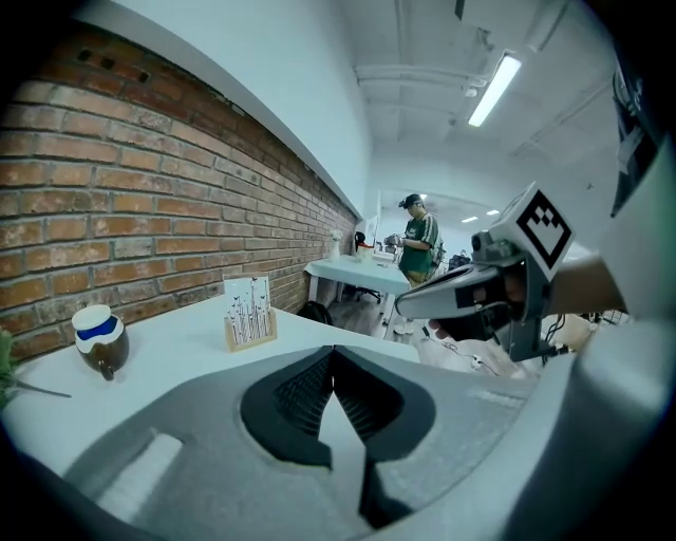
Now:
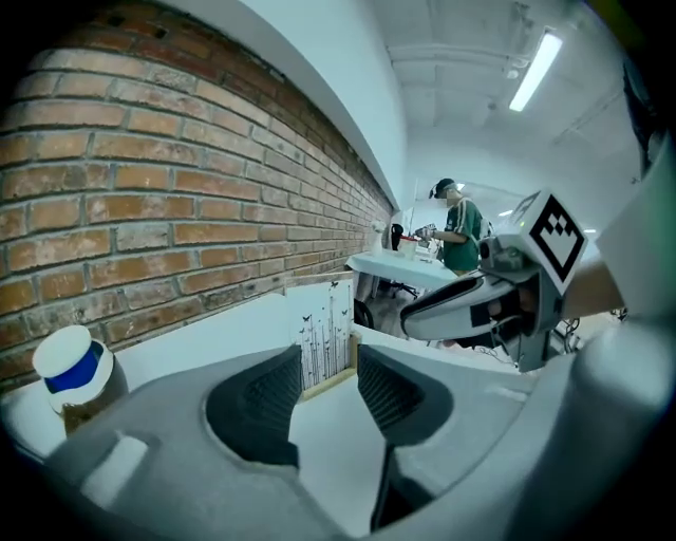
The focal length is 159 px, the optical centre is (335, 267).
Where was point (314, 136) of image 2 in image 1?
[270, 160]
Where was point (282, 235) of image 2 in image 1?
[240, 245]
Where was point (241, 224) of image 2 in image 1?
[206, 238]
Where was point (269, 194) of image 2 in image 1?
[229, 213]
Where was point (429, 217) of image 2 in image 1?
[393, 225]
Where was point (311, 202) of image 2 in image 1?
[266, 217]
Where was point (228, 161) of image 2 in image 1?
[196, 188]
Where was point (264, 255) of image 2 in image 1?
[225, 262]
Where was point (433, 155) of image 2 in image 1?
[396, 168]
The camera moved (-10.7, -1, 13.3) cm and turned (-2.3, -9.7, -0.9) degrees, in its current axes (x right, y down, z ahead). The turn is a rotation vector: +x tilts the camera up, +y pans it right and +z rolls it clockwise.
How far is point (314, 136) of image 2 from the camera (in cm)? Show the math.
Same point in image 1: (270, 160)
Lens distortion: too large to triangulate
Depth ≈ 55.2 cm
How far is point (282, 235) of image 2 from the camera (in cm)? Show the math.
Same point in image 1: (240, 245)
Lens distortion: too large to triangulate
Depth ≈ 54.7 cm
